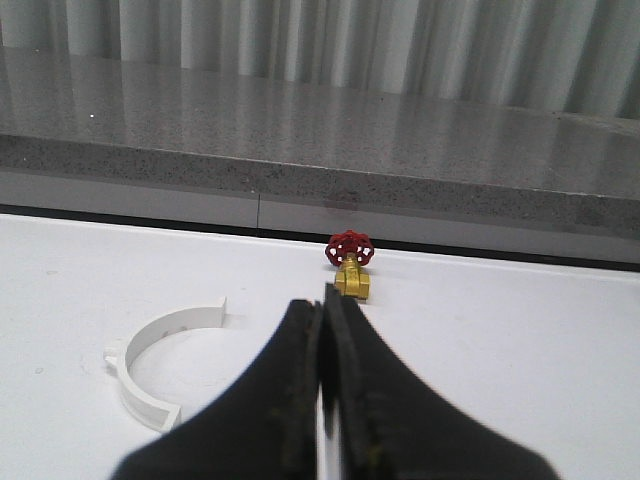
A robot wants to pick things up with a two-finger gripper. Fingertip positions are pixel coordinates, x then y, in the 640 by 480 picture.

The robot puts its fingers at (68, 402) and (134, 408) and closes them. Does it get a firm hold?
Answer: No

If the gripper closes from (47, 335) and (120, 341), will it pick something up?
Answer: No

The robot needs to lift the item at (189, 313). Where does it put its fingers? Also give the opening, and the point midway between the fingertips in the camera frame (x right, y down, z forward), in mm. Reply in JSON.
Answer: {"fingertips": [[93, 349], [150, 356]], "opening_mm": 44, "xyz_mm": [-152, 103, 377]}

